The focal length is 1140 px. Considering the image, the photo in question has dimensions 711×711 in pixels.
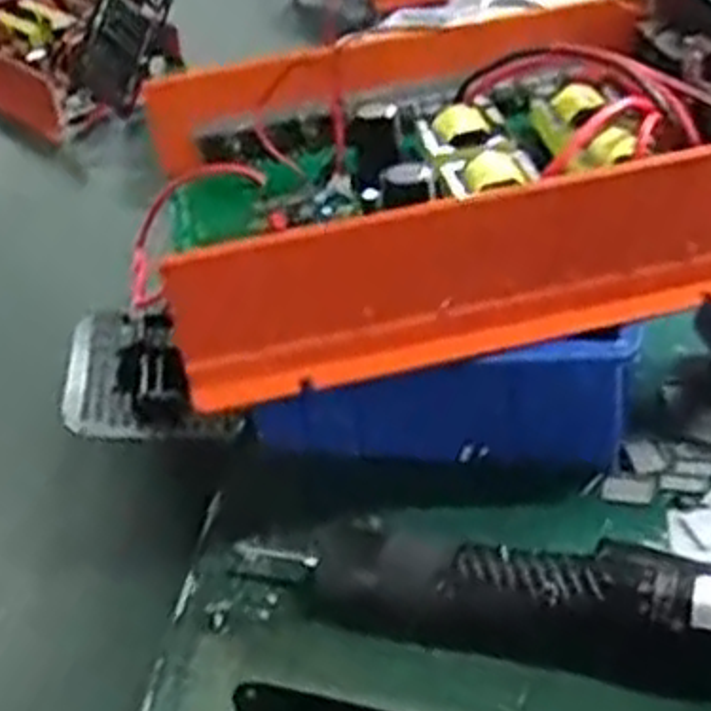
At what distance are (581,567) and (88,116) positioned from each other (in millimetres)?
611

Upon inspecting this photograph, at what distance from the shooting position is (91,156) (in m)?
0.918

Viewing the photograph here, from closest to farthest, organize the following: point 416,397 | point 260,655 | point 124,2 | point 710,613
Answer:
point 710,613
point 260,655
point 416,397
point 124,2

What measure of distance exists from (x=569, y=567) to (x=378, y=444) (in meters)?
0.139

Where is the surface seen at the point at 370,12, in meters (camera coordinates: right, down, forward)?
(0.014, -0.308, 1.028)

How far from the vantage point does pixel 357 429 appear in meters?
0.568

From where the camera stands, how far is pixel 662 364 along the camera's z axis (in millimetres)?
620

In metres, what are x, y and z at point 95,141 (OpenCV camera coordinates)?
(-0.206, -0.170, 0.919)

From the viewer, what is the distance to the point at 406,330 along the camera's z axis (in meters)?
0.500

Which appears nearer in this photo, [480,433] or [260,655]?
[260,655]

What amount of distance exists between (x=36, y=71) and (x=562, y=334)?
1.955 ft

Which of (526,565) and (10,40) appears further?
(10,40)

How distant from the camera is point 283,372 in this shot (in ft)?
1.629

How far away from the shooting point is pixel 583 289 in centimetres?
51.3

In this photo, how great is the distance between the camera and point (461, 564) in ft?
1.566

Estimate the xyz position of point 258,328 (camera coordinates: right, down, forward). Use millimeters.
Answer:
(-41, -11, 487)

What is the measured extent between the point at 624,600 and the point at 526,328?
0.129m

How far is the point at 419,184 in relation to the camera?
53.7cm

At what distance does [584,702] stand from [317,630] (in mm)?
119

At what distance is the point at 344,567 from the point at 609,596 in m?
0.116

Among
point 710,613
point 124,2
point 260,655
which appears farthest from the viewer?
point 124,2

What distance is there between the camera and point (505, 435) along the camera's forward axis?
0.549 metres

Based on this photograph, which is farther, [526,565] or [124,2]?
[124,2]
